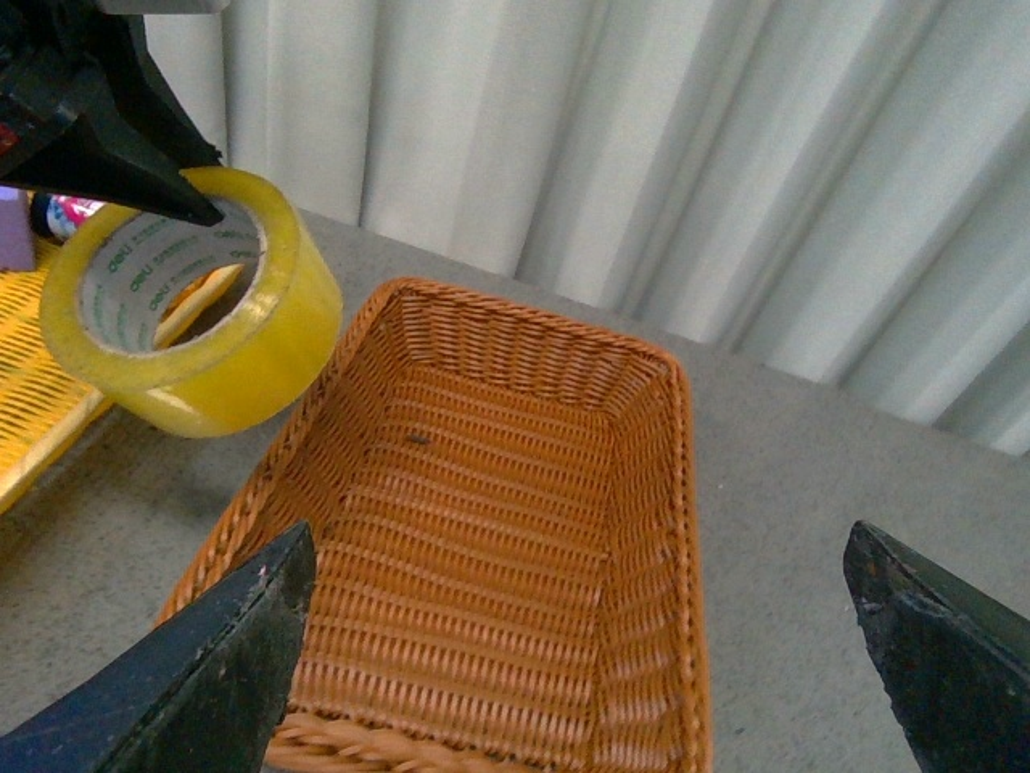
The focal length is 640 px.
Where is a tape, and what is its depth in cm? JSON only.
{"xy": [119, 272], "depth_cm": 28.0}
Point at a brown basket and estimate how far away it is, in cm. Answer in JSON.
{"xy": [485, 466], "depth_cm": 44.2}
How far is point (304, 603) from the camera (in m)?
0.10
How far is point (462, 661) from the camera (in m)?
0.34
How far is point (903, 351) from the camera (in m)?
0.66
